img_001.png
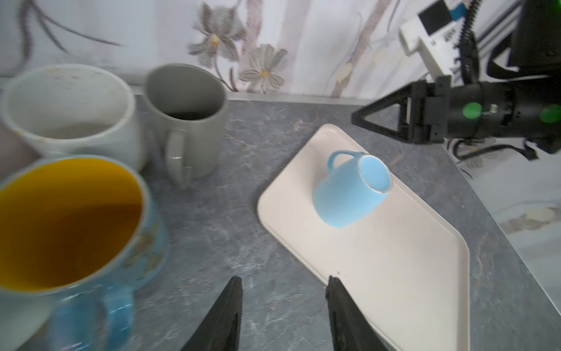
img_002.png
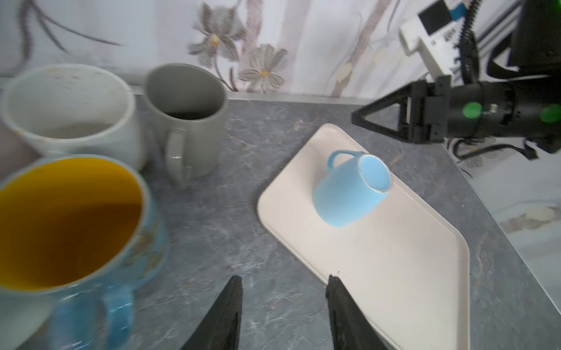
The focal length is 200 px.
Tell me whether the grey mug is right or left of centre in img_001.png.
Left.
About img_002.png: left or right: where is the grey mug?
Left.
